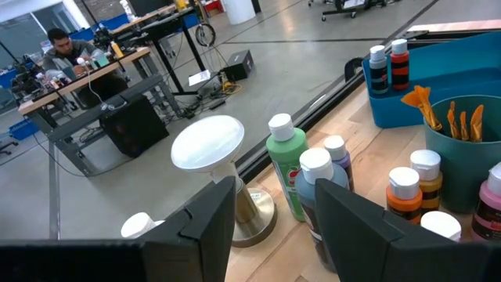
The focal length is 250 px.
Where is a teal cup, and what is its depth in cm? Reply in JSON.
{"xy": [470, 157], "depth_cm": 24.4}
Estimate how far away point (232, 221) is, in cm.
9.8
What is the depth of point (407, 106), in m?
0.42
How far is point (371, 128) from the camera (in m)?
0.48
